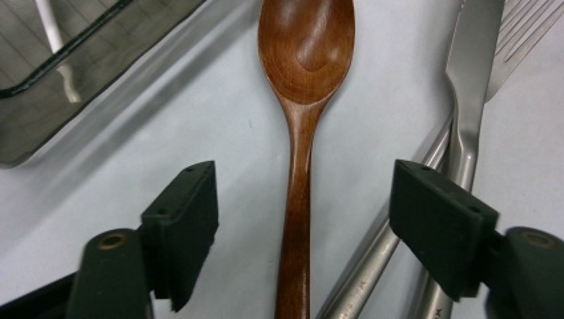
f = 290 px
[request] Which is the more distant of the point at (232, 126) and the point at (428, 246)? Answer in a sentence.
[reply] The point at (232, 126) is further away.
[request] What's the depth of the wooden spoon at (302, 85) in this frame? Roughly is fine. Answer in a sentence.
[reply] It's roughly 12 cm from the lens.
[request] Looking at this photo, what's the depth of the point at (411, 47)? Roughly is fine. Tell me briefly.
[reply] Around 14 cm.
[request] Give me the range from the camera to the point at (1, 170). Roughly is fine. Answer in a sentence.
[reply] It's 12 cm away.
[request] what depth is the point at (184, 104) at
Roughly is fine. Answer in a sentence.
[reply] It's roughly 13 cm from the lens.
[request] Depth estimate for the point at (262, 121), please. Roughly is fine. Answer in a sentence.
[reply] It's roughly 13 cm from the lens.
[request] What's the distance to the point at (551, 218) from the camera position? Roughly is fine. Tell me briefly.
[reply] Looks like 13 cm.
